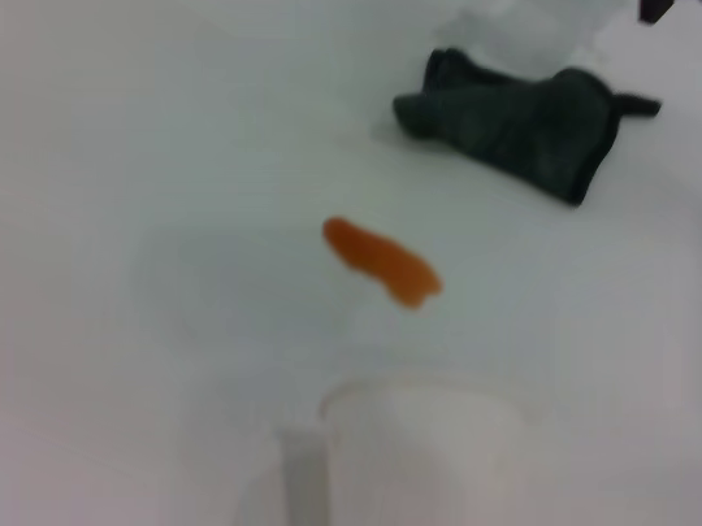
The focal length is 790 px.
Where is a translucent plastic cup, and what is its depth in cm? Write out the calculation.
Pixel: (423, 448)
Endpoints: (329, 451), (518, 451)
Size in pixels = 518 - 329 = 189 px
True size: about 7.8 cm
Depth = focal length * true size / size in pixels = 790 * 7.8 / 189 = 32.6 cm
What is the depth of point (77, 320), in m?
0.31
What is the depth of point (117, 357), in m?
0.30
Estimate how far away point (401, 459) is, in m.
0.30
